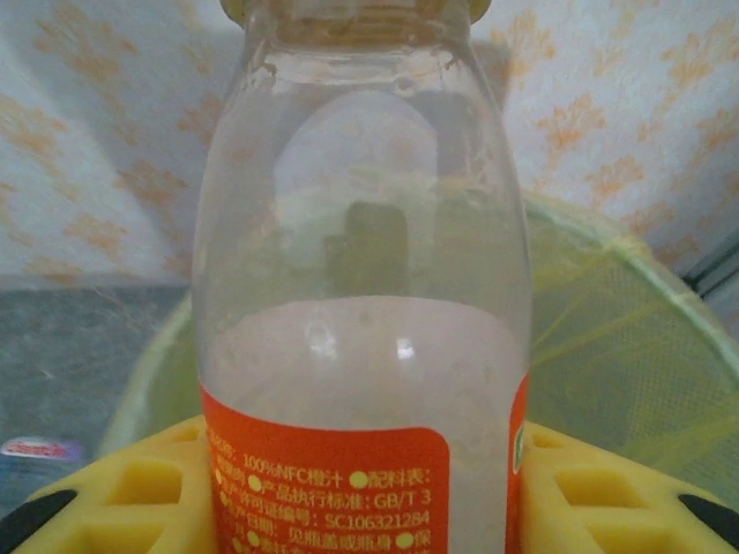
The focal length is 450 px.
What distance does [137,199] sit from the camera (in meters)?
0.403

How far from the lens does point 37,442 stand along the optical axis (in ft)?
1.227

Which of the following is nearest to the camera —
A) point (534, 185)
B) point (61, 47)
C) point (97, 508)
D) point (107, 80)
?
point (97, 508)

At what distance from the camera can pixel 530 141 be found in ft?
1.256

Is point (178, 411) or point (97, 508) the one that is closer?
point (97, 508)

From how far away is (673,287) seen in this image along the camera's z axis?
219 millimetres

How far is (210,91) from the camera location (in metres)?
0.321

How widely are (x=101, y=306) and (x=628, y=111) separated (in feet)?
1.822

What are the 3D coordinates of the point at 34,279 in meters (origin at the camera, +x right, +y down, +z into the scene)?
(-0.375, 0.007, 0.493)

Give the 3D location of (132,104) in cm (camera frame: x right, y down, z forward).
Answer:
(-17.5, -12.2, 32.4)

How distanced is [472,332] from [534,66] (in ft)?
1.056

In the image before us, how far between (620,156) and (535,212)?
22.7cm

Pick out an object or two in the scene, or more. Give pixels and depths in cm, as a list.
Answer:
- orange label (335, 479): 5.4 cm

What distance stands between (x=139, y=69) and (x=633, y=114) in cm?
37.8

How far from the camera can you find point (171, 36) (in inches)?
11.27

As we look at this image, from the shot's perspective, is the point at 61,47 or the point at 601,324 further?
the point at 61,47

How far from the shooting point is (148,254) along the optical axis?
0.471m

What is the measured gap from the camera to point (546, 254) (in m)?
0.250
